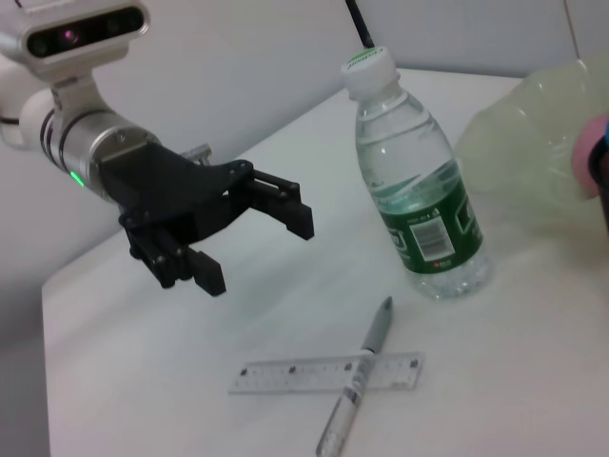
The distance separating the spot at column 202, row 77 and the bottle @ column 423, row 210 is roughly 56 cm.
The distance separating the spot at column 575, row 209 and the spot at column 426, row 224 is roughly 13 cm.
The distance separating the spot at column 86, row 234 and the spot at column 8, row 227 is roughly 10 cm.
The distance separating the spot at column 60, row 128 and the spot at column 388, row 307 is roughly 25 cm.
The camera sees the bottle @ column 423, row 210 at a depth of 36 cm.
